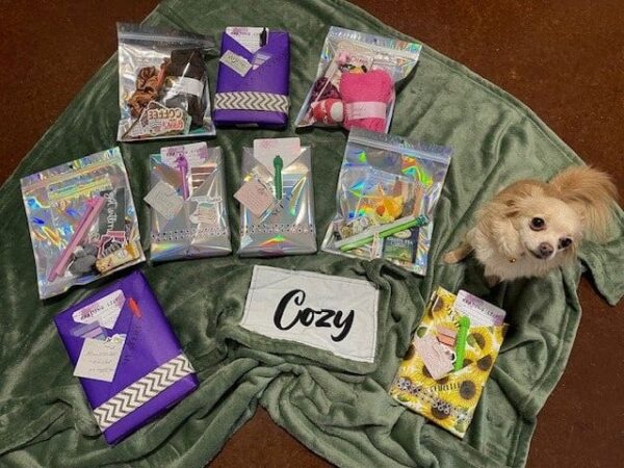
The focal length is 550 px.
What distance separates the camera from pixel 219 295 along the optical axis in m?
1.29

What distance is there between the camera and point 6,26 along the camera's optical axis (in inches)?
62.2

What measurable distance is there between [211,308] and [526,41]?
3.73 ft

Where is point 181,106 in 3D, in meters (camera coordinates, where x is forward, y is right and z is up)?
(1.38, -0.33, 0.32)

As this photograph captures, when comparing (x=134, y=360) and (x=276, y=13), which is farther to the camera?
(x=276, y=13)

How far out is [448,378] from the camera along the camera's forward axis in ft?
3.87

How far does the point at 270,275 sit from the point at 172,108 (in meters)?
0.49

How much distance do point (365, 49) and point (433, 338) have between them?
75 cm

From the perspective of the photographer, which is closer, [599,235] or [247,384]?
[599,235]

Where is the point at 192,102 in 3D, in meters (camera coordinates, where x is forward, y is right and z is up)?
(1.38, -0.30, 0.33)

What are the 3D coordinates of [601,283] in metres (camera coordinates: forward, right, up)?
(1.30, 0.69, -0.12)

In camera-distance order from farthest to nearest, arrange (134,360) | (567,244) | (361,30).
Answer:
(361,30) > (134,360) > (567,244)

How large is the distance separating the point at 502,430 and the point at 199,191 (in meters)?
0.88

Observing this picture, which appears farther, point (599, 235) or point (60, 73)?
point (60, 73)

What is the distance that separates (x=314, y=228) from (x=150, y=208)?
407mm

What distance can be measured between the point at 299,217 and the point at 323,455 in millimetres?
534

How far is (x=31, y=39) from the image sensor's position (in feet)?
5.13

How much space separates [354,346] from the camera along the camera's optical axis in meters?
1.21

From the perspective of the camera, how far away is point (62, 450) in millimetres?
1186

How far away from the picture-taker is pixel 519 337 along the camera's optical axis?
1.23 meters

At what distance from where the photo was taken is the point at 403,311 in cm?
123

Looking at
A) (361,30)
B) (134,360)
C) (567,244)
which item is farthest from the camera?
(361,30)

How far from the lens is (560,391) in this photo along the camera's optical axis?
126cm
